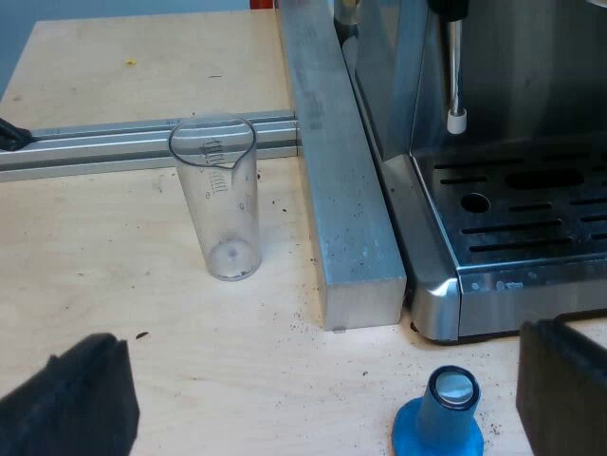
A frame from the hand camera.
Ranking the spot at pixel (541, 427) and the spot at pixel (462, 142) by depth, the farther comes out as the spot at pixel (462, 142).
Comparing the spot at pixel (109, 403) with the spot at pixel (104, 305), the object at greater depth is the spot at pixel (104, 305).
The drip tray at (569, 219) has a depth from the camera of 36.7cm.
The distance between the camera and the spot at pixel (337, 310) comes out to 36.0cm.
